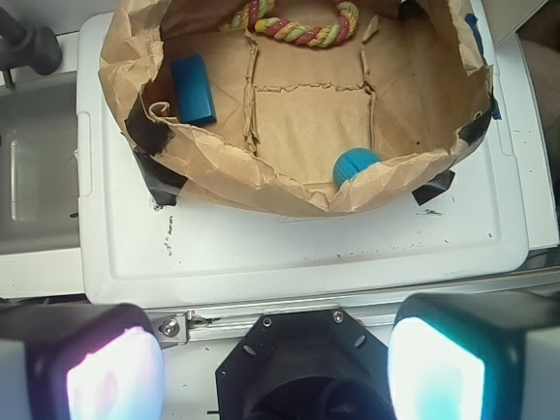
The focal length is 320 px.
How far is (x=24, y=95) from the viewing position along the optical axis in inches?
12.59

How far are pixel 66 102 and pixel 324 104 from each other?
0.897 feet

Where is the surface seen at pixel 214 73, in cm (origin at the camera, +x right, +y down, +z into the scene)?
(-6.2, -13.0, 29.8)

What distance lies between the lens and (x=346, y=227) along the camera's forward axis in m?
0.288

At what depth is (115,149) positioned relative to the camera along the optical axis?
290 mm

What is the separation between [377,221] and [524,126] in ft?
0.584

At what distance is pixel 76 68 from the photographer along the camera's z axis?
31.9 centimetres

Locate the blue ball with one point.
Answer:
(355, 164)

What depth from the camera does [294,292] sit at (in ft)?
0.920

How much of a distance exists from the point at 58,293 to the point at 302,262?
23.3cm

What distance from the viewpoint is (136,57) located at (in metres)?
0.195

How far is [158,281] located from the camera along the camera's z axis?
278 millimetres

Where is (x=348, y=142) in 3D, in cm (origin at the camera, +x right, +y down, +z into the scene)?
(6.2, -6.1, 29.3)

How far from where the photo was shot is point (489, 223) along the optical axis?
0.292 m

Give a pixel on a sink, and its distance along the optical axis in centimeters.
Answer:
[16,178], 32.3 centimeters

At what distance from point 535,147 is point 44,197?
50.3 centimetres
